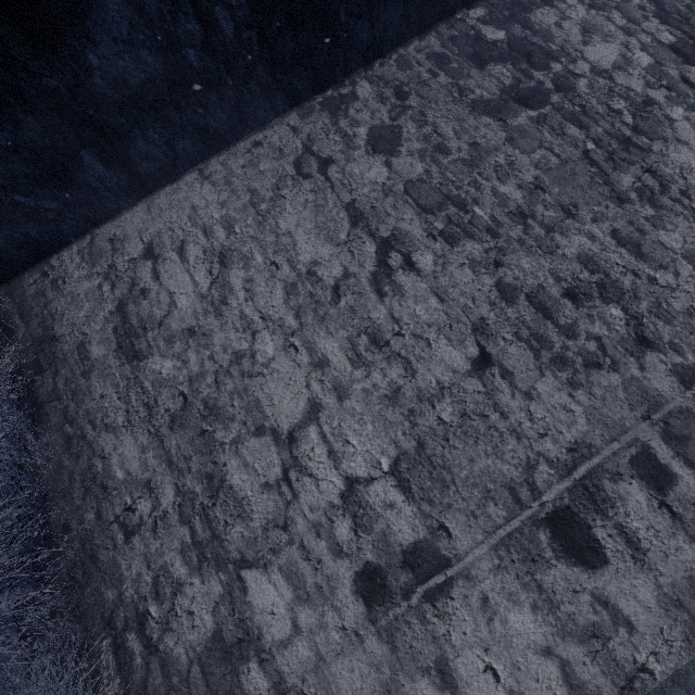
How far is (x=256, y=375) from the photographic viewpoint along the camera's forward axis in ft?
6.70

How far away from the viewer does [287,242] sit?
2.27 m

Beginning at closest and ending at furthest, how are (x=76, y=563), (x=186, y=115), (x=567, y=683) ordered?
(x=567, y=683) < (x=76, y=563) < (x=186, y=115)

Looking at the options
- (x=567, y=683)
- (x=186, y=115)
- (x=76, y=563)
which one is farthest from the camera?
(x=186, y=115)

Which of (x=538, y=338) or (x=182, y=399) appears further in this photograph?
(x=182, y=399)

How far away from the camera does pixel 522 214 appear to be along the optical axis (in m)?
2.10

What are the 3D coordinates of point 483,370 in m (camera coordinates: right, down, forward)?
(0.73, 0.13, 1.87)

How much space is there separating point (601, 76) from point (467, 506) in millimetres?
2858

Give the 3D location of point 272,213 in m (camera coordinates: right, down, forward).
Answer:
(-0.51, -0.91, 2.35)

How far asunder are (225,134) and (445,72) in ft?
5.39

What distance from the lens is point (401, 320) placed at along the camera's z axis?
2.02 meters

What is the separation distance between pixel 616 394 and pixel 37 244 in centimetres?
370

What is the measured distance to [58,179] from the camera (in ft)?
7.09

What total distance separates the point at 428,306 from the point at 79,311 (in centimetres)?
230

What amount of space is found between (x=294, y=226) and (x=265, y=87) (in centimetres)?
100

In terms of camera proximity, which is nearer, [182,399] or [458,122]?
[182,399]

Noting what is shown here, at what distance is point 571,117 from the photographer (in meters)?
2.24

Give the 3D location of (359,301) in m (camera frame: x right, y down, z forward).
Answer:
(0.07, -0.28, 2.08)

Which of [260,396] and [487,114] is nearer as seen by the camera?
[260,396]

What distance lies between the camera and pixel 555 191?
211 centimetres

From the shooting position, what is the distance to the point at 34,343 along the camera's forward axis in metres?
2.32

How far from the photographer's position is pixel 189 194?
8.20 ft

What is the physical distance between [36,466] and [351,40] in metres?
3.36
